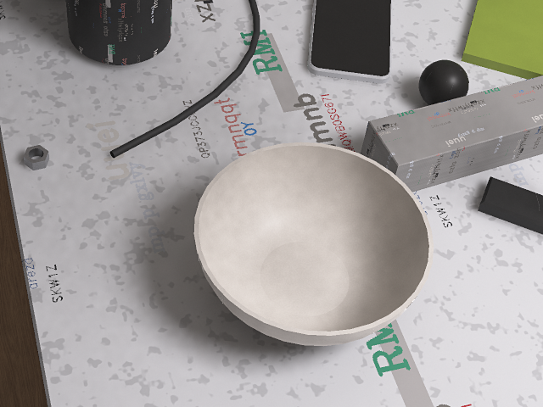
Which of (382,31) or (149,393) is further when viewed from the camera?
(382,31)

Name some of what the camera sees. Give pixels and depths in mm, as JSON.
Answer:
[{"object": "nut", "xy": [34, 153], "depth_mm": 734}]

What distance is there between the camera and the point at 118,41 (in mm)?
778

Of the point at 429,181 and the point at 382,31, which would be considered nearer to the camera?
the point at 429,181

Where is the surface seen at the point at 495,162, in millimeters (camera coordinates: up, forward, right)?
(32, 767, 173)

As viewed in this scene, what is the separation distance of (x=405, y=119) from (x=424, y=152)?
3.3 centimetres

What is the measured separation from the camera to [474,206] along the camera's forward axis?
0.748 meters

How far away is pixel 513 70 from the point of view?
0.840 meters

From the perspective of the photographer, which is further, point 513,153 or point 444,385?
point 513,153

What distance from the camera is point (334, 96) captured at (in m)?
0.807

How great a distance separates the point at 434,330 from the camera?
26.59 inches

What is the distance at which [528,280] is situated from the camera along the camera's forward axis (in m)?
0.710

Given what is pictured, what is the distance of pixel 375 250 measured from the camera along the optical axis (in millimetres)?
696

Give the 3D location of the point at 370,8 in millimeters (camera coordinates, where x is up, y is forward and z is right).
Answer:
(170, 867, 86)

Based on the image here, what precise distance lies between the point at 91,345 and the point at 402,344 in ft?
0.674

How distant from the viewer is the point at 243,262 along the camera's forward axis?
687 millimetres

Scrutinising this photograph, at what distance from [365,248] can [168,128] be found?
7.14 inches

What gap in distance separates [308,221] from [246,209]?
0.047 meters
